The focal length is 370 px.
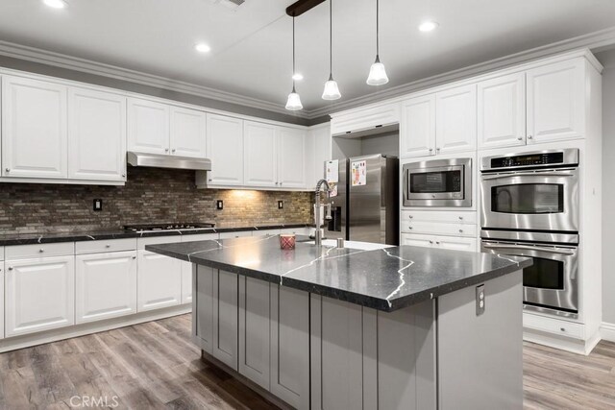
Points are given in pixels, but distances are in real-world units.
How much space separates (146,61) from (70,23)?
2.86ft

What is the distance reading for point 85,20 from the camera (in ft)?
9.77

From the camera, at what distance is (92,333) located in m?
3.44

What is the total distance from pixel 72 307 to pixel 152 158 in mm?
1582

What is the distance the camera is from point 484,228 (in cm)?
338

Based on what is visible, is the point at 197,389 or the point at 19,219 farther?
the point at 19,219

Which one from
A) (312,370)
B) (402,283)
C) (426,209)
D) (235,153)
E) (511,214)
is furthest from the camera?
(235,153)

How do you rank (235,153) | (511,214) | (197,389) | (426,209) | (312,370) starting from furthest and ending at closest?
(235,153), (426,209), (511,214), (197,389), (312,370)

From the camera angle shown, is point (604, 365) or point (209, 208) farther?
point (209, 208)

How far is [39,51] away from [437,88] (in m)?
3.83

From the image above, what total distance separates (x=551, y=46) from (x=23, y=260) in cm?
493

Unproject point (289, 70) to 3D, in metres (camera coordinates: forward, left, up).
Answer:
(4.11, 0.19, 1.48)

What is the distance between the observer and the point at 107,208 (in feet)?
13.2

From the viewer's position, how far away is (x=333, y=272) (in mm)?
1575

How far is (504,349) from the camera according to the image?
1.82 m

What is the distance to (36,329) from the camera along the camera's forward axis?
3131 mm

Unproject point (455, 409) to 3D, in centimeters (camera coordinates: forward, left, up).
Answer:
(149, -59, -81)

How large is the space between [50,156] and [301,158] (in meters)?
3.08

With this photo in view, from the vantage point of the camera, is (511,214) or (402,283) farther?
(511,214)

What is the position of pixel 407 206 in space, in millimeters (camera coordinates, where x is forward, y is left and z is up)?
(3990, -1070, -20)

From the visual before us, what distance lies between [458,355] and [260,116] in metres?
4.51

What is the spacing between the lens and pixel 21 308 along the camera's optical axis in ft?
10.1

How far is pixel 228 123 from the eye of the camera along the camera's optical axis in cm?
471
